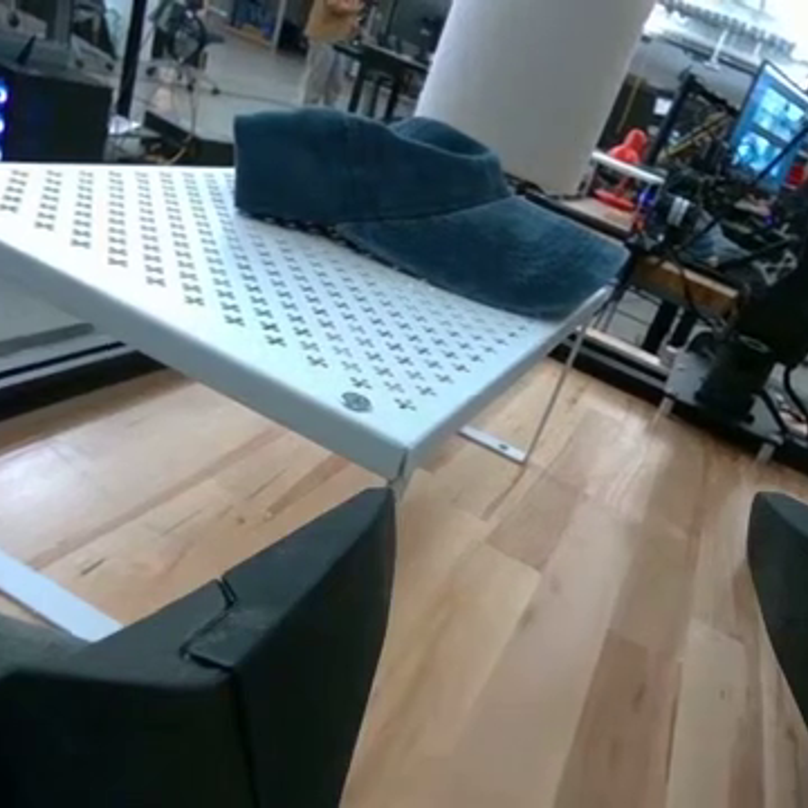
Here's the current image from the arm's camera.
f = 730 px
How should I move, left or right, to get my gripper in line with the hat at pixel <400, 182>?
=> left
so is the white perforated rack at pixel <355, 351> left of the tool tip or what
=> yes
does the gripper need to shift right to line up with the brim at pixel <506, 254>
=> no
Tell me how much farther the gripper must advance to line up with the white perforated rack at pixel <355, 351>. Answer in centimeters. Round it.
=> 15
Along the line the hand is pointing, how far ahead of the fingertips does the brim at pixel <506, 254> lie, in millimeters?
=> 281
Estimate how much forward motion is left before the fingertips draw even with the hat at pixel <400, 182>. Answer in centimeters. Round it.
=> 28
